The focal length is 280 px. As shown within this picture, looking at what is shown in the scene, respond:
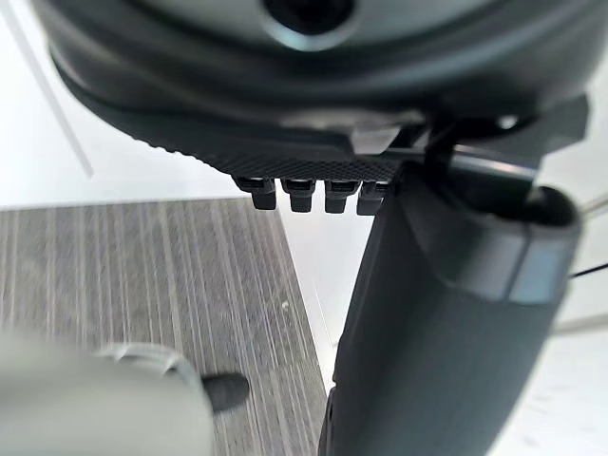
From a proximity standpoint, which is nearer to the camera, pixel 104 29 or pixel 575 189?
pixel 104 29

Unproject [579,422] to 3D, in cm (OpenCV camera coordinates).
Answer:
(18.6, 12.7, 19.6)

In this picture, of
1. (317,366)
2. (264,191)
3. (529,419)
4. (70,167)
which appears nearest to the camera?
(264,191)

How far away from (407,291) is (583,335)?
0.217 meters

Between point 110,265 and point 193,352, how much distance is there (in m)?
0.248

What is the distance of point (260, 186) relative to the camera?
0.377ft

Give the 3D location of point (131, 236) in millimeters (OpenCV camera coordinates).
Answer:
(-401, -13, 622)

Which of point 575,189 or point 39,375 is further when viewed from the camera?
point 575,189

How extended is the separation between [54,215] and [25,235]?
6.2 centimetres

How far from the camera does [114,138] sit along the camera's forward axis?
0.483 m

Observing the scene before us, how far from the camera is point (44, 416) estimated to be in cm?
13.4

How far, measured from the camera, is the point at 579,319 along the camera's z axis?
0.186 m

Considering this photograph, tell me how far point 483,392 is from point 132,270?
2.244 ft

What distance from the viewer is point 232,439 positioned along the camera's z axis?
1.780ft

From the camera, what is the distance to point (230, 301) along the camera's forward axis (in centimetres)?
63.4

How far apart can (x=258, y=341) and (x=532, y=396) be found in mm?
505

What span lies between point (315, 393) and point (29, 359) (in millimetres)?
556

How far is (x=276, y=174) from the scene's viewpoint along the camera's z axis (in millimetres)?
83

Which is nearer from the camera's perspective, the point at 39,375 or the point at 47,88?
the point at 39,375

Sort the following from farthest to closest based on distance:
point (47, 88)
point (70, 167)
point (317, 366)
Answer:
point (317, 366), point (70, 167), point (47, 88)

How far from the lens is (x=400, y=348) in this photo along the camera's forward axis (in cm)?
5.5

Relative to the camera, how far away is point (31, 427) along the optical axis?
12.8 centimetres

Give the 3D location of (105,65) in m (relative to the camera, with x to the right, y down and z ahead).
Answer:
(-0.036, -0.030, 0.048)
